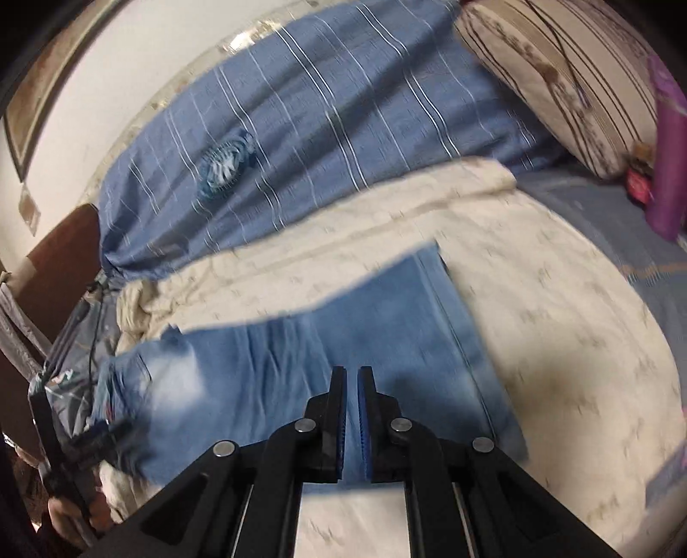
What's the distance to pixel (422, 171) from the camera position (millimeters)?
355
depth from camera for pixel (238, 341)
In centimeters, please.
24.7
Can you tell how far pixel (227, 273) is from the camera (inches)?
17.5
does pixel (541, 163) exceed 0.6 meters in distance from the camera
no
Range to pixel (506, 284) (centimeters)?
18.8
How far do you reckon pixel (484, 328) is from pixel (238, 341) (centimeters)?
22.3
